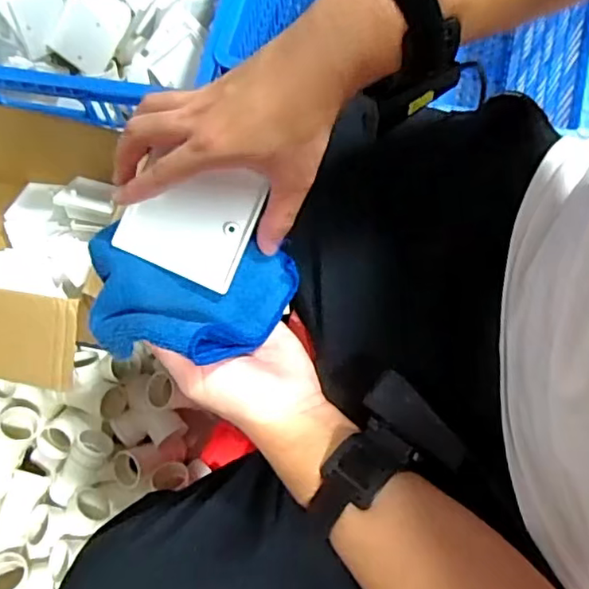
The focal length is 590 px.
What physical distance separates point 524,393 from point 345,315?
16.4cm

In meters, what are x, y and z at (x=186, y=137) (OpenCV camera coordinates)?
(-0.066, -0.096, 0.361)

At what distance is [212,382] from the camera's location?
0.366 meters

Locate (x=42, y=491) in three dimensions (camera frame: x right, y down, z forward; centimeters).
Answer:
(-36.8, 28.8, 85.9)

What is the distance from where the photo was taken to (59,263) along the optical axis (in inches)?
32.70

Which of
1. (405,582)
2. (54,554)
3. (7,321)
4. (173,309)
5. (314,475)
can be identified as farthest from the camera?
(54,554)

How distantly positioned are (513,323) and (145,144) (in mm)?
260

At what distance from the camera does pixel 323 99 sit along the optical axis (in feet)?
1.142

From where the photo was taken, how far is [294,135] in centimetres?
35.4

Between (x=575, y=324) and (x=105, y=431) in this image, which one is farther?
(x=105, y=431)

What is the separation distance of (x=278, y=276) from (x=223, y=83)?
13.1cm

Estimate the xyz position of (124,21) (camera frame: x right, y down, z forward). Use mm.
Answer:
(-269, -432, 933)

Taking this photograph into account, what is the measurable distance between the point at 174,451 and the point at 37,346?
1.031 feet

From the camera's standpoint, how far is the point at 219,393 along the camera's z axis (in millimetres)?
365

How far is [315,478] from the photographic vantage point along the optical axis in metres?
0.354

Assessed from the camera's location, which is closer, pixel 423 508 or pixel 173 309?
pixel 423 508

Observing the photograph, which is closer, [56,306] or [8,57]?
[56,306]

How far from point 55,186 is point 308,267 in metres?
0.593

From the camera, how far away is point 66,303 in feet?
2.203

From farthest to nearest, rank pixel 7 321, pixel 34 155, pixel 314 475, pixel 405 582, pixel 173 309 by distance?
pixel 34 155, pixel 7 321, pixel 173 309, pixel 314 475, pixel 405 582

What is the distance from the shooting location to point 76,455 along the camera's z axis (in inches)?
33.32

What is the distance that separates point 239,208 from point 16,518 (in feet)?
2.219

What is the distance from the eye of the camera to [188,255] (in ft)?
1.330
